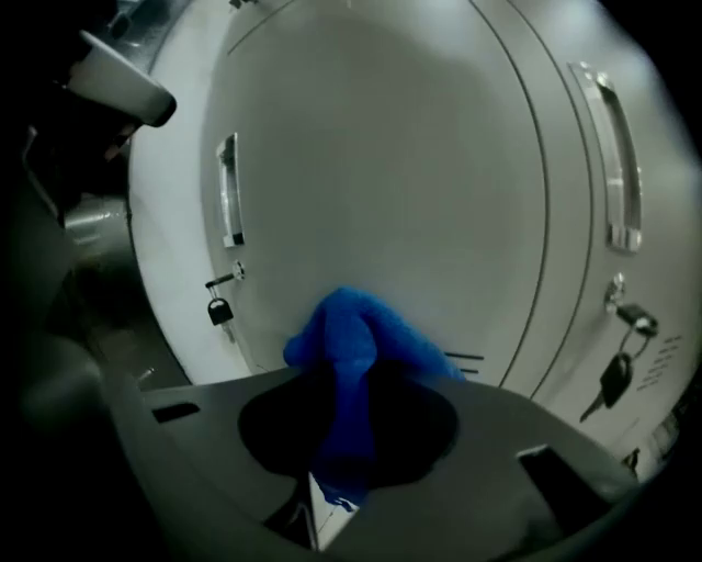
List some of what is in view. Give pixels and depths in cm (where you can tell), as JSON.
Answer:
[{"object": "blue cloth", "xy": [353, 345], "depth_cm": 8.4}, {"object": "pale grey locker door", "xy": [385, 153], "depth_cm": 7.0}, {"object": "door handle", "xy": [229, 189], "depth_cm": 12.2}, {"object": "hanging key", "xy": [613, 380]}]

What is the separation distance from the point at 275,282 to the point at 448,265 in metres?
0.12

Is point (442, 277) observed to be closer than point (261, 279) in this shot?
Yes

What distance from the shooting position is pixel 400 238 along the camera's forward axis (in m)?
0.08

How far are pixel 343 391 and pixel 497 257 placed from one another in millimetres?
111

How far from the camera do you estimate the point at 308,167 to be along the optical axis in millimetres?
87

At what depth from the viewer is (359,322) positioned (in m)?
0.09

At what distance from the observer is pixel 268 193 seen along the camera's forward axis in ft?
0.34

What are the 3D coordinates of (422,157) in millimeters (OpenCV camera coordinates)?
(33, -57, 64)

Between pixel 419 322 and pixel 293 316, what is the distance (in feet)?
0.33

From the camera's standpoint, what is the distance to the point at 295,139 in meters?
0.08

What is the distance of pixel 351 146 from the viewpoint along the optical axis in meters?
0.07

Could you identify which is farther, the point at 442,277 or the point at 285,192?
the point at 285,192

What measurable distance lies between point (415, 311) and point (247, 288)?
0.16 metres

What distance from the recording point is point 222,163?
0.12 m

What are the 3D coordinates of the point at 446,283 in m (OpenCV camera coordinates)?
(0.048, 0.002, 0.078)

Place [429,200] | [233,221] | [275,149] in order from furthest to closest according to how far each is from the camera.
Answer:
[233,221]
[275,149]
[429,200]

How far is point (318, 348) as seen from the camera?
99 mm
